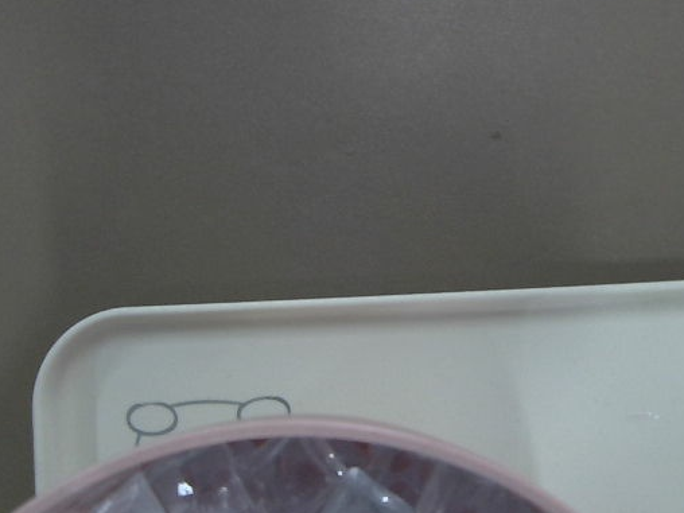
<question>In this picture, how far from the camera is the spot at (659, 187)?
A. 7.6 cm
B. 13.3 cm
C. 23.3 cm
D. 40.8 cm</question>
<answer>C</answer>
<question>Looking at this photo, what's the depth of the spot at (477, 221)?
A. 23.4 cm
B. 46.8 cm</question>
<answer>A</answer>
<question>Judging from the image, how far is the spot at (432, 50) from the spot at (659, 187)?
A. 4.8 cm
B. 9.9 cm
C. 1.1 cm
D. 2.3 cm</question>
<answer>B</answer>
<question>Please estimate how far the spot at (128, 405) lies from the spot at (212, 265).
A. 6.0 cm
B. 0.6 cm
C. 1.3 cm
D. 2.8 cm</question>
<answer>A</answer>
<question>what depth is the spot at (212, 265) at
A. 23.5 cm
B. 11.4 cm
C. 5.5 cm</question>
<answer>A</answer>
